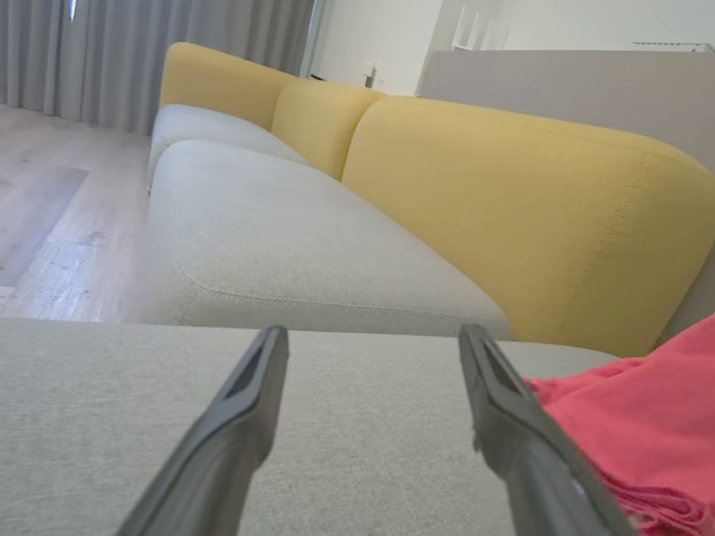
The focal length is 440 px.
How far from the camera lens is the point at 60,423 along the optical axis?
21.4 cm

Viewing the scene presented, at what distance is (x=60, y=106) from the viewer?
3.004 meters

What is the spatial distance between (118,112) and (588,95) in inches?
121.83

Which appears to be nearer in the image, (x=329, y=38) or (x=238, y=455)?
(x=238, y=455)

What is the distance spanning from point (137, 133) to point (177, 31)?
2.454 ft

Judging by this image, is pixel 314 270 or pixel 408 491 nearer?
pixel 408 491

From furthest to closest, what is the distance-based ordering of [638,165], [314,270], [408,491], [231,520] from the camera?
[638,165]
[314,270]
[408,491]
[231,520]

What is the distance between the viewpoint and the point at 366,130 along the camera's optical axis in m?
1.524

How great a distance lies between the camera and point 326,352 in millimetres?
365

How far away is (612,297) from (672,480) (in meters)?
0.532

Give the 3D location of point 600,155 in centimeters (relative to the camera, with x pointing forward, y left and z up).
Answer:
(71.5, -39.7, 18.5)

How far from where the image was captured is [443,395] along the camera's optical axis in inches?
13.25

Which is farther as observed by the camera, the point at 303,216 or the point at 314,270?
the point at 303,216

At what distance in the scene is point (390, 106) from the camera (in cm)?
144.8

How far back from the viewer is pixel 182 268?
55.2cm

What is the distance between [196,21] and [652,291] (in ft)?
10.961

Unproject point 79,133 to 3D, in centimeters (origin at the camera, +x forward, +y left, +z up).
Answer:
(265.2, 164.7, 79.4)

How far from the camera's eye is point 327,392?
29.9cm

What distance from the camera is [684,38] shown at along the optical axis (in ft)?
3.766

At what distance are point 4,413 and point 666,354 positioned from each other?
0.404 m

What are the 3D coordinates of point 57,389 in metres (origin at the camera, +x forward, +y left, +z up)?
(0.238, 0.167, -0.068)

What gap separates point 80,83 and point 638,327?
3.509 meters

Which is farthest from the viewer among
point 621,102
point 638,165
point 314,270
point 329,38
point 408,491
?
point 329,38
